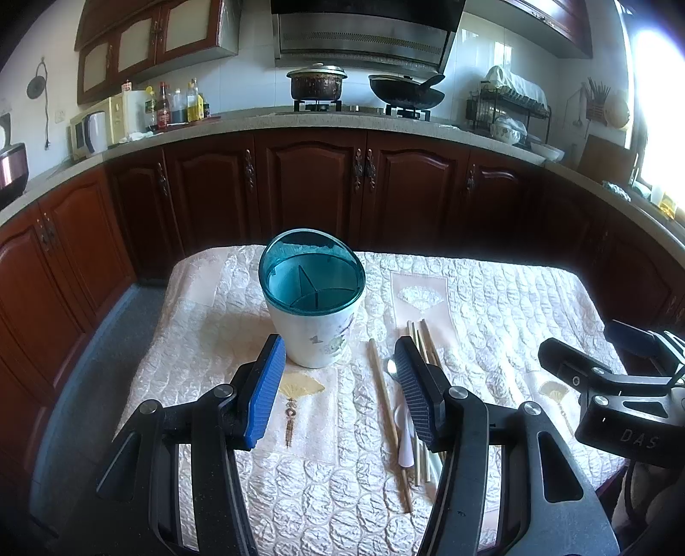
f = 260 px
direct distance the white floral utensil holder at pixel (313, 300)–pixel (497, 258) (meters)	1.099
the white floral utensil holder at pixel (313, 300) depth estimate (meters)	0.318
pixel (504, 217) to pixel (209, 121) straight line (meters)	1.322
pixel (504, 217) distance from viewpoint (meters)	0.961
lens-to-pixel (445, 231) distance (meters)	1.014
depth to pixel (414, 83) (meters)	0.766
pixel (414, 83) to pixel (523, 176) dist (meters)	0.583
